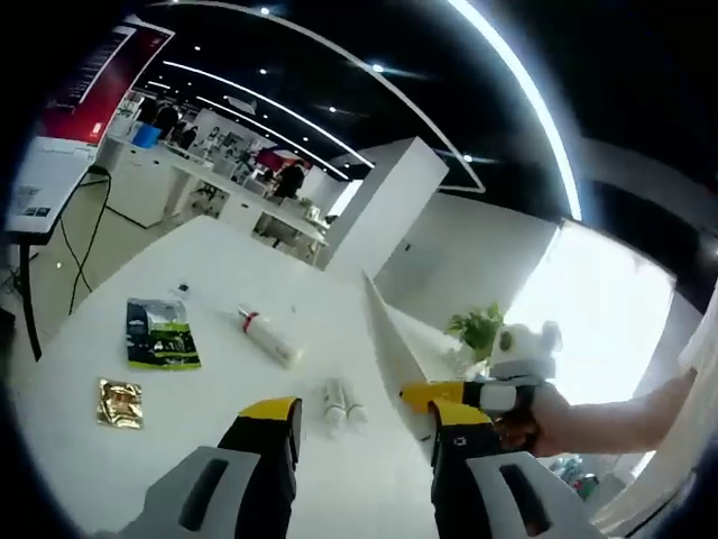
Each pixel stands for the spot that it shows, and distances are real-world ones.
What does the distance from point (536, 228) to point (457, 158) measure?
1410 millimetres

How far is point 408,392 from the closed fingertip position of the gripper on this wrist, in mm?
72

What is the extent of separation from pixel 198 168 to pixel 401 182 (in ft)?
8.38

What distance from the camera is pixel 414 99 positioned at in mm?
2023

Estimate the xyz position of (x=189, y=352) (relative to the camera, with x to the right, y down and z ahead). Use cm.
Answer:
(-26.8, 8.9, 27.5)

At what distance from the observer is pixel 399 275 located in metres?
3.70

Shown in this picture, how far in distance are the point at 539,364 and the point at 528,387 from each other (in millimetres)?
31

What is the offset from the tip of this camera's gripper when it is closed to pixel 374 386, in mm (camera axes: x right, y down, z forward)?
(18, 169, 402)

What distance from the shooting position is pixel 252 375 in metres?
0.34

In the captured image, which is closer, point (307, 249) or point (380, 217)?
point (380, 217)

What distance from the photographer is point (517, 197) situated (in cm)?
260.3

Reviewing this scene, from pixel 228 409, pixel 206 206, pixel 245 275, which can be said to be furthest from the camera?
pixel 206 206

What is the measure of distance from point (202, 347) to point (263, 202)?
8.678 ft

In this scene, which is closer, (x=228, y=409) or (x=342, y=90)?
(x=228, y=409)

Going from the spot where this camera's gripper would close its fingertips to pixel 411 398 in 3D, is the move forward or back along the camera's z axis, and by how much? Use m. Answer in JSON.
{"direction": "forward", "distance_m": 0.052}

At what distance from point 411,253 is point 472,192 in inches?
56.19

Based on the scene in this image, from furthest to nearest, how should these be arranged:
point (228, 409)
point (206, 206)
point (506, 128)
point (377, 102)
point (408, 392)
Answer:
point (206, 206), point (377, 102), point (506, 128), point (228, 409), point (408, 392)

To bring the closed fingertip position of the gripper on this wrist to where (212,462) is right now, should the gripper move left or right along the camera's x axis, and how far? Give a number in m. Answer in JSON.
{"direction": "left", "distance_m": 0.044}

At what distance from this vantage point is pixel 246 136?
4275 mm

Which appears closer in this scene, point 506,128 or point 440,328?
point 506,128

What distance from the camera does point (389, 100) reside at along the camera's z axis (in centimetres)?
234.1

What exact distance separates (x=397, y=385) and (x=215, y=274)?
0.55 meters

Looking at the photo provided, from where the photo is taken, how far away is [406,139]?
8.712ft

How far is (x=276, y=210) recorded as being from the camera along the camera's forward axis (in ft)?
8.29

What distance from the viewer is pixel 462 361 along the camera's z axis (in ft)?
3.48

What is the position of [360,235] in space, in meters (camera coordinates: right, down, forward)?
(-0.084, -0.711, 2.873)

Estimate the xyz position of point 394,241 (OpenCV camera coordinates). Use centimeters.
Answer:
(35.7, -67.6, 309.4)
